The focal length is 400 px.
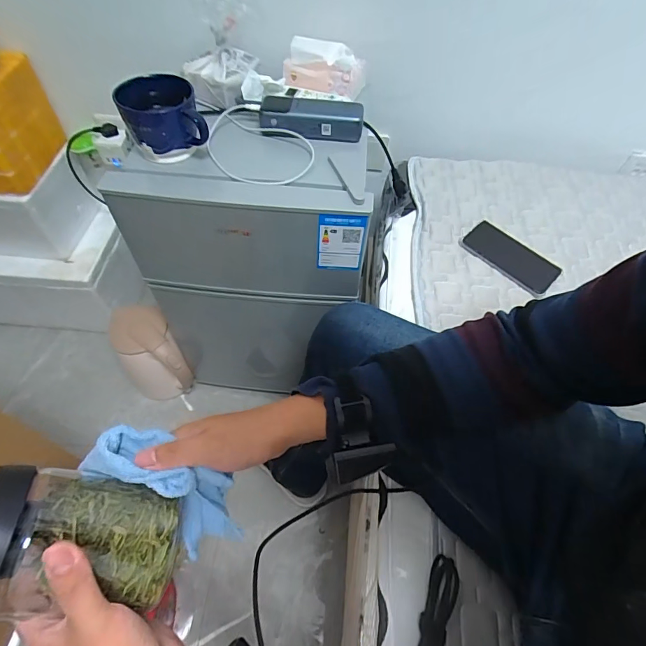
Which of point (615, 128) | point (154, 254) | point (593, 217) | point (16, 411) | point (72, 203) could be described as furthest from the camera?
point (16, 411)

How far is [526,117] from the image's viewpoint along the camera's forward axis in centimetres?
86.4

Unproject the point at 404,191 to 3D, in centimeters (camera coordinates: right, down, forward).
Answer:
(15.5, -25.1, 75.7)

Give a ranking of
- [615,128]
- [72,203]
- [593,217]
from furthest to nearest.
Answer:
[72,203] > [615,128] > [593,217]

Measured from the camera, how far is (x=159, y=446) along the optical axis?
13.69 inches

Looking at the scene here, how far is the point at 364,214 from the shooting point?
54.3cm

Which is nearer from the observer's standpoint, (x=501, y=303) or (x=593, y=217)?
(x=501, y=303)

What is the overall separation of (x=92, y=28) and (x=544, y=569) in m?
1.20

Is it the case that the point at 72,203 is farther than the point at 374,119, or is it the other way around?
the point at 72,203

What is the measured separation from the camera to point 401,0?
593 millimetres

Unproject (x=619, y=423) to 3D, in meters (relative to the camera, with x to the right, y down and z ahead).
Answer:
(0.326, 0.111, 0.437)

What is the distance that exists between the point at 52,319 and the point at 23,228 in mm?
303

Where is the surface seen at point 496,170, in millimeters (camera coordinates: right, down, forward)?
(361, -316, 825)

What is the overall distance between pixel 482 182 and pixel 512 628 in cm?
72.9

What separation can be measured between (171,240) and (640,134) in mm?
1009

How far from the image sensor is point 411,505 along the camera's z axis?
19.19 inches

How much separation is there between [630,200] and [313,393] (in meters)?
0.80

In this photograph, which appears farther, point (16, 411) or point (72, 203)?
point (16, 411)

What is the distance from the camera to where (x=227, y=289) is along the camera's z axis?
0.70 m

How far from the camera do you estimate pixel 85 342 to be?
1137 millimetres

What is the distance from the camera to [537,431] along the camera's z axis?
16.94 inches

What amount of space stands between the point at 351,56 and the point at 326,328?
0.47 m

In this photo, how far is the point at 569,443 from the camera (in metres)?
0.42
